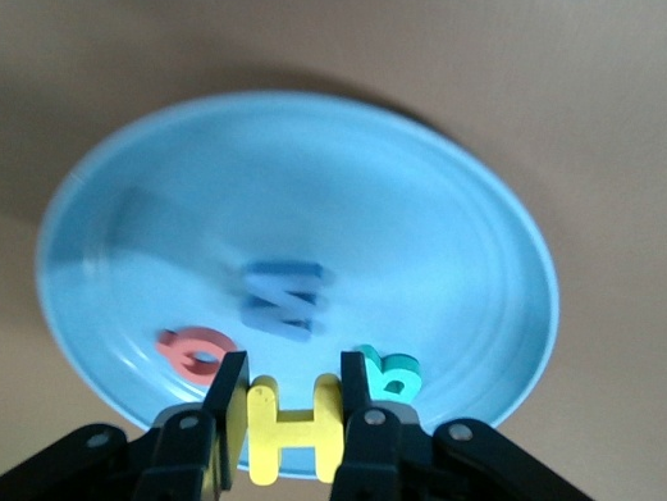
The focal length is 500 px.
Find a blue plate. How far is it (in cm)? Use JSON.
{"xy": [223, 183], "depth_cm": 18.2}
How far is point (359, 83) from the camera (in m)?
0.163
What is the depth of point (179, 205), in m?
0.187
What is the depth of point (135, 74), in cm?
16.6
